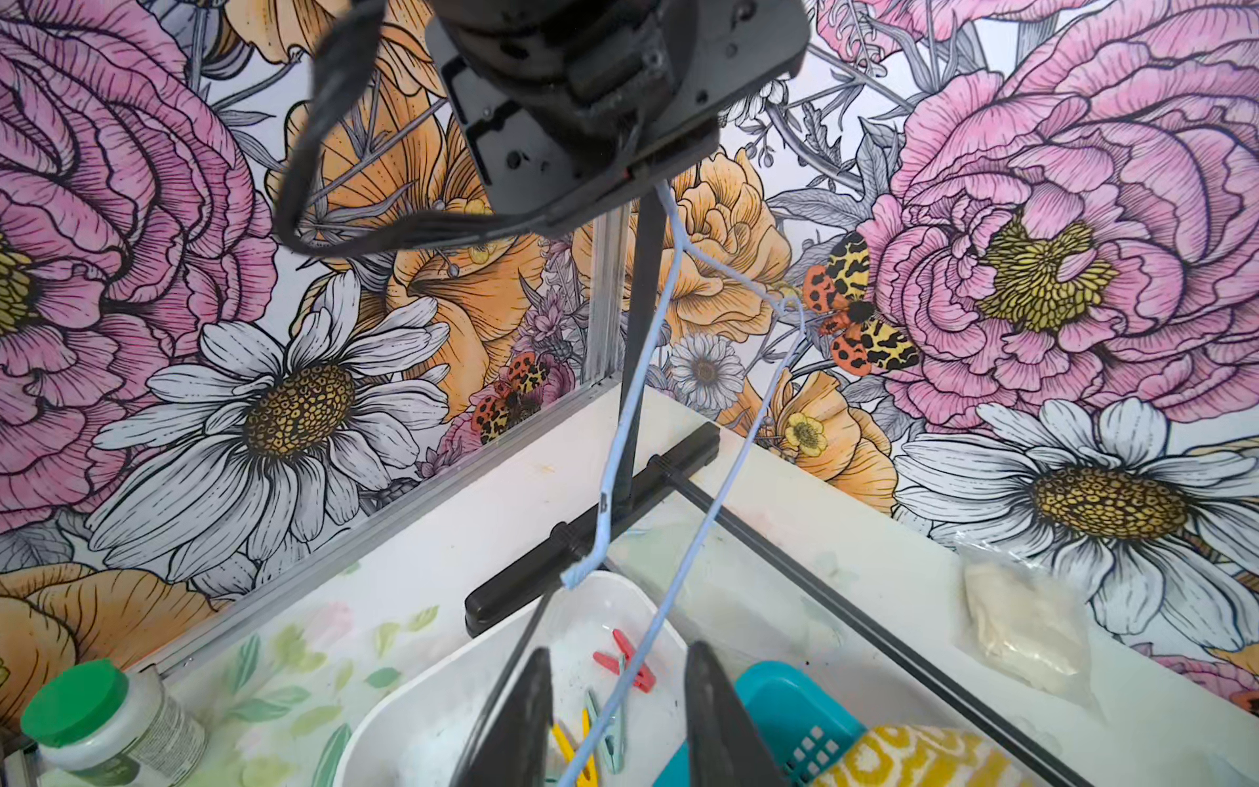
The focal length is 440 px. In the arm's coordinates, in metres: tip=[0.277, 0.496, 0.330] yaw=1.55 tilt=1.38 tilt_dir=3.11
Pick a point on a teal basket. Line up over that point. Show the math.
Teal basket: pixel (783, 707)
Spot straight below the gripper: below the picture
Gap right in the picture ≈ 0.130 m
Gap up in the picture ≈ 0.083 m
Picture right, in the arm's axes = (cos(yaw), sin(yaw)) = (cos(1.55), sin(1.55)) = (0.021, 1.000)
Picture up, in the arm's axes = (-sin(yaw), cos(yaw)) = (-1.000, 0.021)
Move = gap right × picture right + gap up × picture up = 0.130 × (0.021, 1.000) + 0.083 × (-1.000, 0.021) = (-0.080, 0.132) m
Target = tip + move = (0.277, 0.496) + (-0.080, 0.132) = (0.197, 0.628) m
Distance to move = √((-0.080)² + 0.132²) = 0.154 m
Lined up to begin with (within 0.02 m)? 0.154 ≥ 0.02, so no
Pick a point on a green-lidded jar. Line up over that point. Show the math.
Green-lidded jar: pixel (102, 714)
Spot straight below the gripper: below the picture
Gap right in the picture ≈ -0.290 m
Gap up in the picture ≈ 0.057 m
Picture right, in the arm's axes = (cos(yaw), sin(yaw)) = (cos(1.55), sin(1.55)) = (0.021, 1.000)
Picture up, in the arm's axes = (-sin(yaw), cos(yaw)) = (-1.000, 0.021)
Move = gap right × picture right + gap up × picture up = -0.290 × (0.021, 1.000) + 0.057 × (-1.000, 0.021) = (-0.063, -0.289) m
Target = tip + move = (0.277, 0.496) + (-0.063, -0.289) = (0.214, 0.207) m
Distance to move = √((-0.063)² + (-0.289)²) = 0.296 m
Lined up to begin with (within 0.02 m)? 0.296 ≥ 0.02, so no
